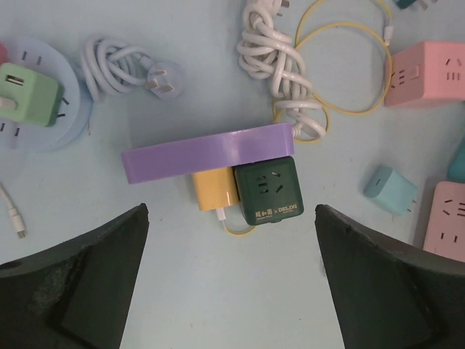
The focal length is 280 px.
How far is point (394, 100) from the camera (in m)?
0.33
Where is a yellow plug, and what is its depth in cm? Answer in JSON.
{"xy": [214, 190], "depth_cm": 27.8}
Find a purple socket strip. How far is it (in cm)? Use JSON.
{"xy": [206, 151], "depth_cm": 25.6}
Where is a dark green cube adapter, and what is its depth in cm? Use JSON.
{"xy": [266, 190], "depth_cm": 26.4}
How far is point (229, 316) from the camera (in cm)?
32.3
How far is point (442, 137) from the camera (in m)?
0.36
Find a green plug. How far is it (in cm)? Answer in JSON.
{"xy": [28, 94], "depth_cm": 20.5}
